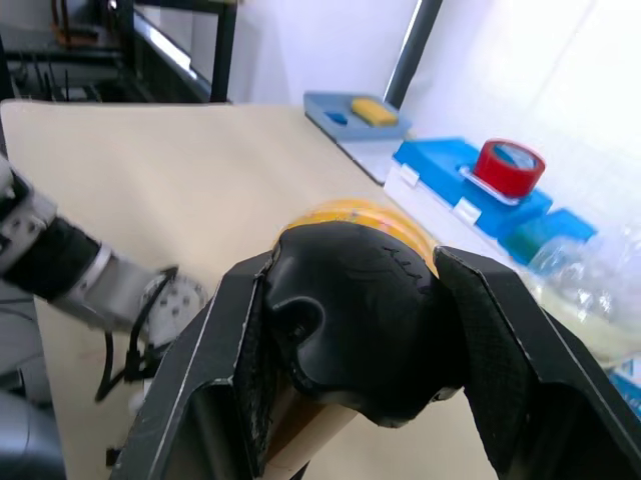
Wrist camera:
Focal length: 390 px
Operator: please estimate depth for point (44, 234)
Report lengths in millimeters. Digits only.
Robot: 267
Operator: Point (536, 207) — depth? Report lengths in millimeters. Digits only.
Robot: 582
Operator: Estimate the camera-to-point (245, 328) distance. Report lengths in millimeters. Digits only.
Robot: 63
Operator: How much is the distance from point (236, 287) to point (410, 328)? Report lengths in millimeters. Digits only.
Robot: 32
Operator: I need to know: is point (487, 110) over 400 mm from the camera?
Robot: yes
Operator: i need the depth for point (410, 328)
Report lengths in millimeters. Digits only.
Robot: 71
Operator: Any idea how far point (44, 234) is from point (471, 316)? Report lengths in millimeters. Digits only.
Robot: 293
